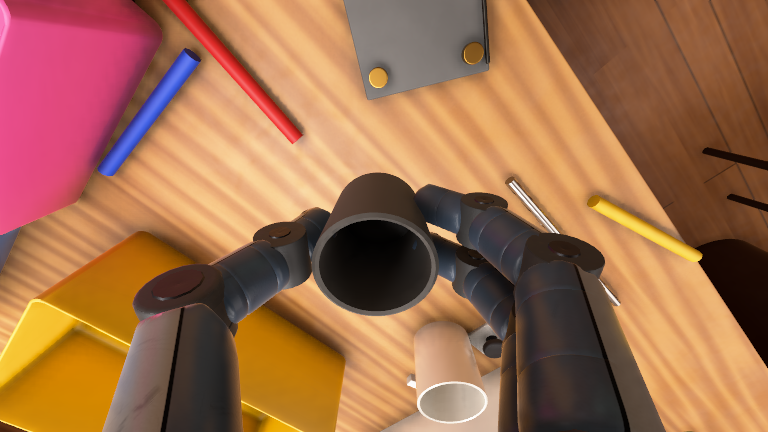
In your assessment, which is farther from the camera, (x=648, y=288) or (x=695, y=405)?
(x=695, y=405)

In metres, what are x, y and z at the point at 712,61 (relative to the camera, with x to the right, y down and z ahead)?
(1.226, -0.577, 1.083)

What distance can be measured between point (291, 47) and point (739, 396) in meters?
0.89

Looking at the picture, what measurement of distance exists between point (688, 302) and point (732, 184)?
145.2 cm

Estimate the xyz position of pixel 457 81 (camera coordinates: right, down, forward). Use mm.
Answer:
(74, -135, 292)

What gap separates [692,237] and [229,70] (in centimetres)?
203.8

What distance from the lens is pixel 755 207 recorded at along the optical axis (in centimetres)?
122.4

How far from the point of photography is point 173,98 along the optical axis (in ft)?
1.00

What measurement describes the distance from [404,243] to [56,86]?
0.958ft

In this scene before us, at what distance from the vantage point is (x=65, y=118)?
0.25 m

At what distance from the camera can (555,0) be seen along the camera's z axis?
100.9 cm

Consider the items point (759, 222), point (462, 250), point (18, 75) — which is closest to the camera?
point (462, 250)

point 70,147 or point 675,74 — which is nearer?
point 70,147

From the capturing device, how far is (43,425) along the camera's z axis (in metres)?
0.38

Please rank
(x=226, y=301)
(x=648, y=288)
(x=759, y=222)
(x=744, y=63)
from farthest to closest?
(x=759, y=222), (x=744, y=63), (x=648, y=288), (x=226, y=301)

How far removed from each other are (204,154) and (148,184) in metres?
0.09

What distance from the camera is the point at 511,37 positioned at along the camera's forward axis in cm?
27.4

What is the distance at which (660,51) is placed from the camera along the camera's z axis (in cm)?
107.2

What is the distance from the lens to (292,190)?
1.149ft

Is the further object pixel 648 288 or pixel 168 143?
pixel 648 288

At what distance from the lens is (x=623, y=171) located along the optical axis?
1.085 feet

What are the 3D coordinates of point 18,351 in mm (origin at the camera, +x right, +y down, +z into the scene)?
(-416, 154, 330)

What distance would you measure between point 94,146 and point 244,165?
14.9cm
